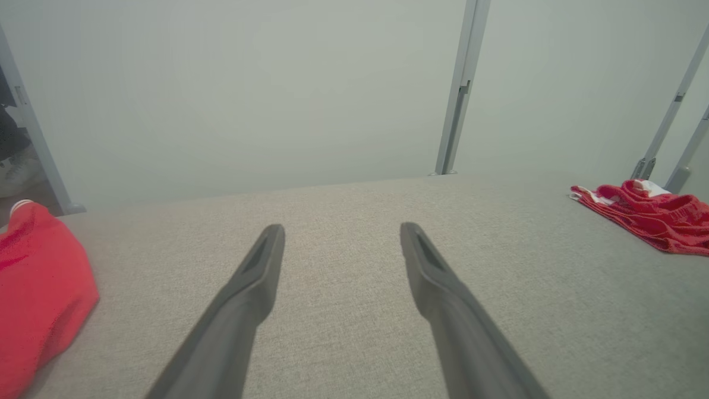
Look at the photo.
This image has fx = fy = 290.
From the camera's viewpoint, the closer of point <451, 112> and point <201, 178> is point <201, 178>.
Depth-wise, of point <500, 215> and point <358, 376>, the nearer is point <358, 376>.
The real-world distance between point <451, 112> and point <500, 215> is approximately 50.4 centimetres.
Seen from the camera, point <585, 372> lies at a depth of 22.1 centimetres.
